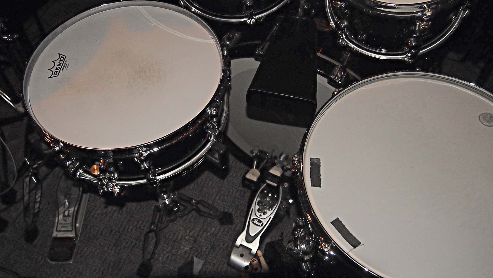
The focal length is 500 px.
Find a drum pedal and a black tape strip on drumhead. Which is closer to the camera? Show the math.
Drum pedal: at (255, 225), depth ≈ 131.8 cm
Black tape strip on drumhead: at (345, 233), depth ≈ 90.9 cm
Compare the depths: 90.9 < 131.8
Closer to the camera: black tape strip on drumhead
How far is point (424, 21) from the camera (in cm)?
102.1
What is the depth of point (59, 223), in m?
1.44
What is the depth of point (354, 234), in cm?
90.8
